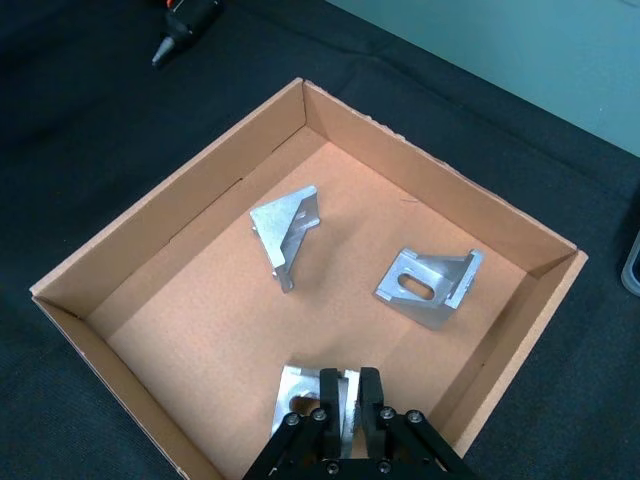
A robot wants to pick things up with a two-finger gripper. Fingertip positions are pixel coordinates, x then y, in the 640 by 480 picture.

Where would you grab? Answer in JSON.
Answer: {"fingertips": [[421, 359], [431, 228]]}

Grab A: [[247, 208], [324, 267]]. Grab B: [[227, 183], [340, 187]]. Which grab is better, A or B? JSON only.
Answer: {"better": "A", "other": "misses"}

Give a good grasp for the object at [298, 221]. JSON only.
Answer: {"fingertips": [[241, 230], [312, 251]]}

